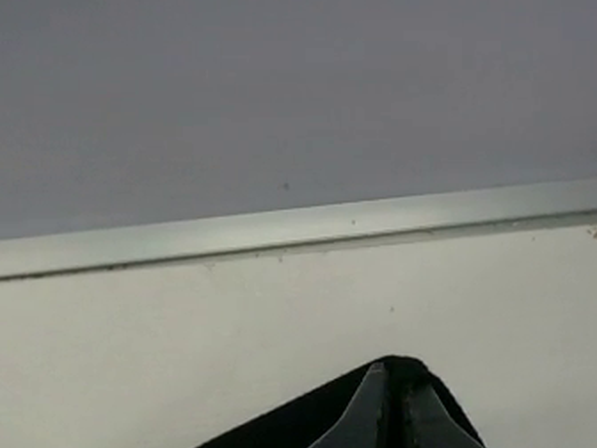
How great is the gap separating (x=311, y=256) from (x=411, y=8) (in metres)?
0.160

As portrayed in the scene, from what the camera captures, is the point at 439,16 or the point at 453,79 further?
the point at 453,79

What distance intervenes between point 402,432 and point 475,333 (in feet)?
0.875

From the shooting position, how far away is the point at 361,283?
371 mm

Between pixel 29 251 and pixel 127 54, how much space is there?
0.551 ft

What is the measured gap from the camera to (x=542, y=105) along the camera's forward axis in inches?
12.82

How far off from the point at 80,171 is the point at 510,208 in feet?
0.747

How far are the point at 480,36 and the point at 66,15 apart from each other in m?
0.148

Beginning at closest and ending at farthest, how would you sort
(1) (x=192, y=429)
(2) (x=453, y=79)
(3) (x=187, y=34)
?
1. (3) (x=187, y=34)
2. (2) (x=453, y=79)
3. (1) (x=192, y=429)

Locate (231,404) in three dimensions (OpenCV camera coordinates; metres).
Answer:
(-0.032, 0.090, 0.350)

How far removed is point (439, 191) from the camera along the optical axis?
15.80 inches

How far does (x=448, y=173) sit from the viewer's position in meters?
0.381

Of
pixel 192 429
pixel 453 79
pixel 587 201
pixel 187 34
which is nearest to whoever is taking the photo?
pixel 187 34

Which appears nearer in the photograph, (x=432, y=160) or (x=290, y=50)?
(x=290, y=50)

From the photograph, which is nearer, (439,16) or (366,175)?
(439,16)

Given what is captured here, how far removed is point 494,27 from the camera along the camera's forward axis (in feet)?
0.881

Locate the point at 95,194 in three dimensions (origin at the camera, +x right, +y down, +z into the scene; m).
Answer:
(-0.099, -0.014, 0.366)

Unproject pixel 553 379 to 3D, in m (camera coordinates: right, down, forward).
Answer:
(0.133, 0.081, 0.347)

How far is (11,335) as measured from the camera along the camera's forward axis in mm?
368

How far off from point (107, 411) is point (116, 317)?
4.7 centimetres

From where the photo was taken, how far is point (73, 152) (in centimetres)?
32.8

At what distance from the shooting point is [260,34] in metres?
0.262

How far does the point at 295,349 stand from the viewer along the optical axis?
35.9 centimetres
